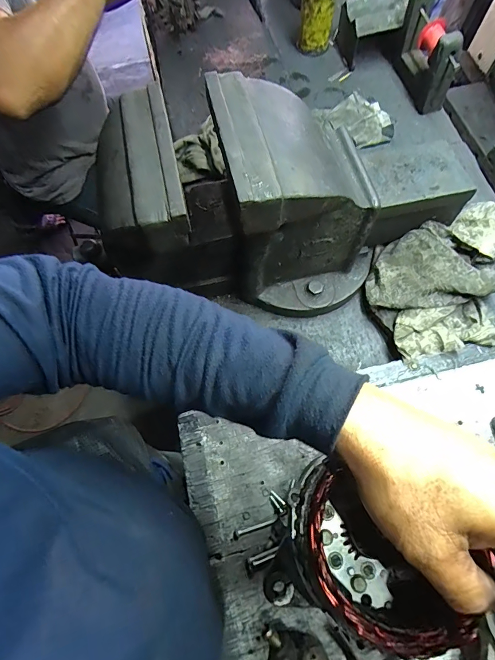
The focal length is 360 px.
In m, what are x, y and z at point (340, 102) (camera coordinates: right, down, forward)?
(0.199, -0.490, 0.767)

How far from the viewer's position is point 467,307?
57.4 centimetres

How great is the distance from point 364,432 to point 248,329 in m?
0.101

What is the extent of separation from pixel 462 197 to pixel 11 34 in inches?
27.59

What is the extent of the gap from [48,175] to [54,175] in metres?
0.017

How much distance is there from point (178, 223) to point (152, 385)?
0.177 metres

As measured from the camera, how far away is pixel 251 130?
0.397 meters

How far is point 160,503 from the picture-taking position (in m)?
0.353

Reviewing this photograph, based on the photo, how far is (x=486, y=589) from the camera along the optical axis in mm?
181

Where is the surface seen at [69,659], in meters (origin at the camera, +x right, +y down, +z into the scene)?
(-0.102, 0.187, 0.203)

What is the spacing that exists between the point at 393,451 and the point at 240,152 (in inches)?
12.97

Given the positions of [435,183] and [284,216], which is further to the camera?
[435,183]

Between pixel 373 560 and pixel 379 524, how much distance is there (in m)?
0.135

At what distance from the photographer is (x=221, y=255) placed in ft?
1.692

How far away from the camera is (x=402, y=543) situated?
18.6 centimetres

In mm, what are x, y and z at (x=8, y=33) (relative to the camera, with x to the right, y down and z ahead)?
(-349, -433, 519)

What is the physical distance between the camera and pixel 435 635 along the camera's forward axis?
0.734ft

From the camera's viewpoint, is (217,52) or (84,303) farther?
(217,52)

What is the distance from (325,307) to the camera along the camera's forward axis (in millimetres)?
570

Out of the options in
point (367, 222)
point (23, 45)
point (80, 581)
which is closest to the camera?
point (80, 581)

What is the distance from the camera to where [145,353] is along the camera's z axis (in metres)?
0.248

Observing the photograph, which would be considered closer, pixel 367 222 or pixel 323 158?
pixel 323 158

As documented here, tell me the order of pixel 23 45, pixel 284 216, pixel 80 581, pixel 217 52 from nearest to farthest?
pixel 80 581 < pixel 284 216 < pixel 23 45 < pixel 217 52
